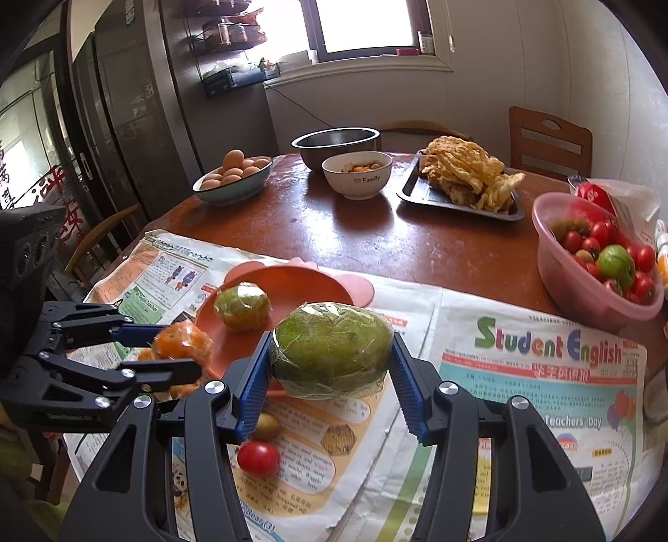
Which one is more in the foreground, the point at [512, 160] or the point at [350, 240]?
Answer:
The point at [350, 240], it seems.
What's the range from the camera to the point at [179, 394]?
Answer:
The depth is 16.1 centimeters.
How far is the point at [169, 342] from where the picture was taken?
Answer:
13.8 centimeters, roughly.
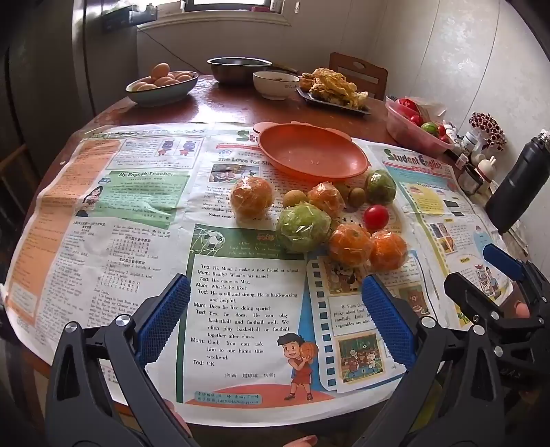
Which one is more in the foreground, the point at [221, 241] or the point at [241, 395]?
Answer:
The point at [241, 395], it seems.
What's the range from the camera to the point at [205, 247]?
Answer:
The depth is 18.3 centimeters.
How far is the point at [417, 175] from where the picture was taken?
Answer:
34.0 centimeters, roughly.
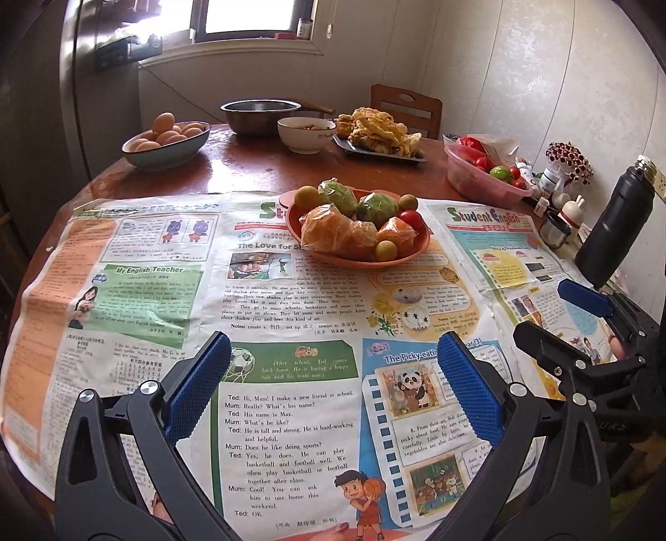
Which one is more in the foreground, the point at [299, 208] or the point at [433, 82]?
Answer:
The point at [299, 208], it seems.
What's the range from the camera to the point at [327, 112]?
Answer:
The depth is 107.7 centimeters.
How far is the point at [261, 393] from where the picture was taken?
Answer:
15.2 centimeters, roughly.
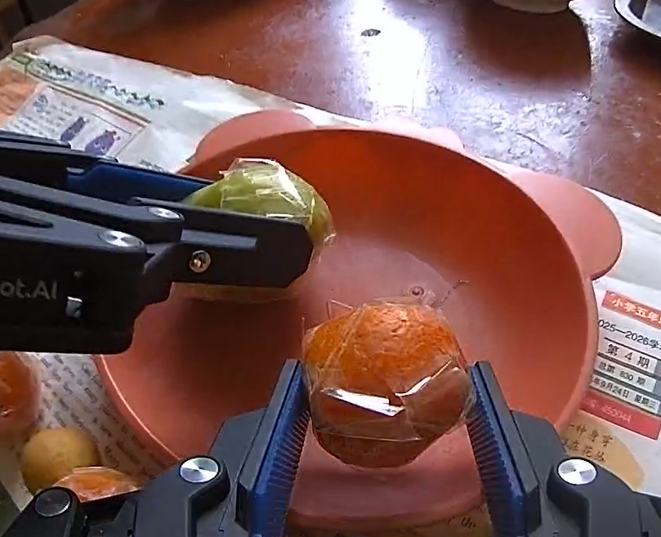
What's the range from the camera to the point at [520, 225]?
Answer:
The depth is 15.3 centimeters.
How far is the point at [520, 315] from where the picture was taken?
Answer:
14.4 centimeters, roughly.
